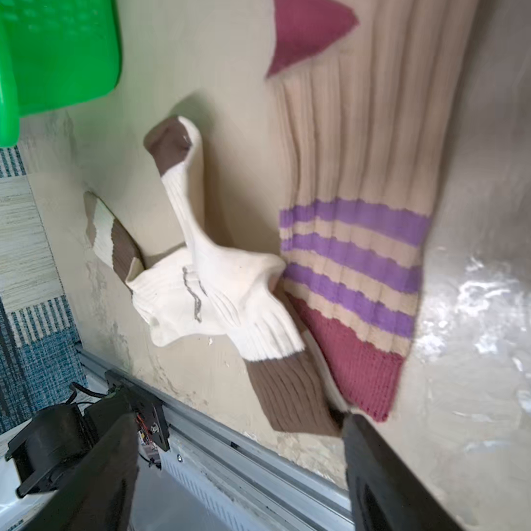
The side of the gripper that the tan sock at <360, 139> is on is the right.
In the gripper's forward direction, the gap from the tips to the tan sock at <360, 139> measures 0.085 metres.
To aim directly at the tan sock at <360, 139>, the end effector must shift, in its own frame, up.
